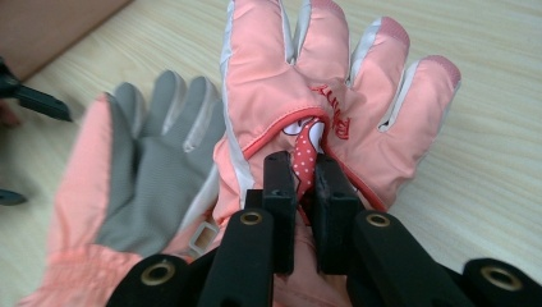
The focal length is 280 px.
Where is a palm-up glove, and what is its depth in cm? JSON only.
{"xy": [138, 189], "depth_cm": 16.5}
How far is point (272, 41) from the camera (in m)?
0.118
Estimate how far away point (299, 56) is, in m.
0.123
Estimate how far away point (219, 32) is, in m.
0.283
